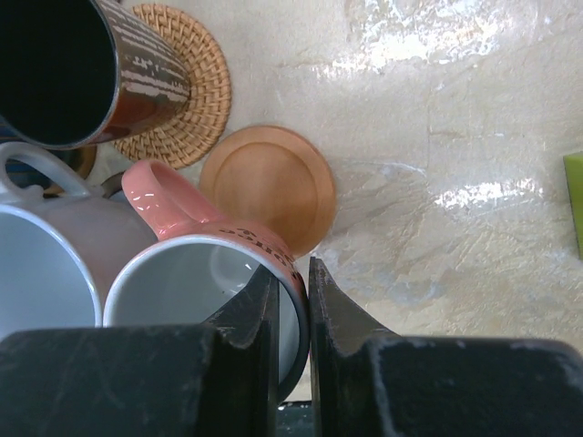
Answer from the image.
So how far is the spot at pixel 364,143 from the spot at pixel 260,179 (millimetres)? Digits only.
67
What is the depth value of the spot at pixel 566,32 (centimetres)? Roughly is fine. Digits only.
18
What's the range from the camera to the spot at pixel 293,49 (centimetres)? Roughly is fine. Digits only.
20
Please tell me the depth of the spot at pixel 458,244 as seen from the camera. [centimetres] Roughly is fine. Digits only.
22
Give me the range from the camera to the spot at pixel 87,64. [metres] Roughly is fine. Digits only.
0.19
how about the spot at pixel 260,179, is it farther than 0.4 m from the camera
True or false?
false
